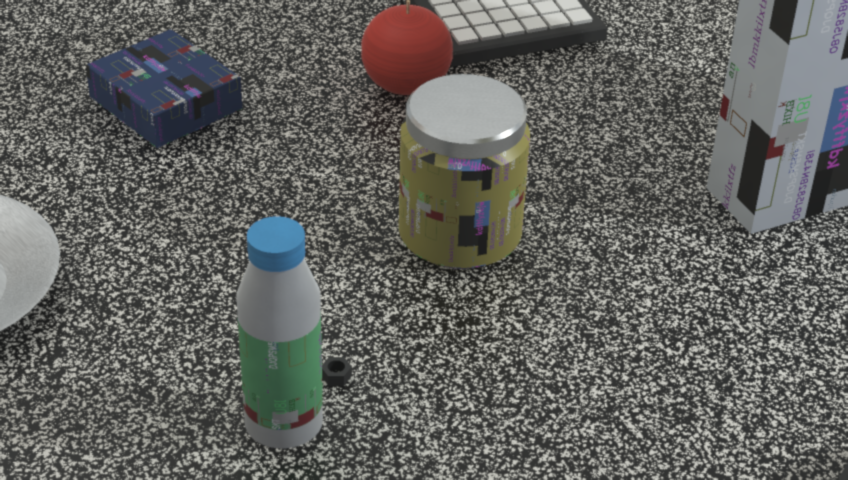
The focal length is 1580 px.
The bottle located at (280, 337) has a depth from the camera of 83.6 cm.
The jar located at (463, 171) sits 95.8 cm from the camera.
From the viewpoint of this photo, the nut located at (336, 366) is 93.8 cm away.
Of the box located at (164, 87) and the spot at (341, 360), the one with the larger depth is the box located at (164, 87).
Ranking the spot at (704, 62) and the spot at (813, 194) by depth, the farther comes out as the spot at (704, 62).
